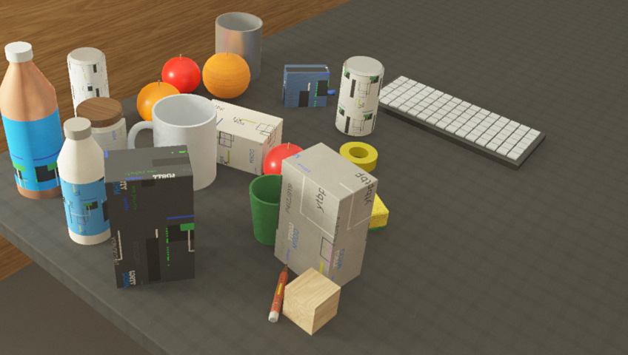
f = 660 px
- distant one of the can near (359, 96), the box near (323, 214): can
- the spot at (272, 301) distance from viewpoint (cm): 80
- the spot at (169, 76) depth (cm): 113
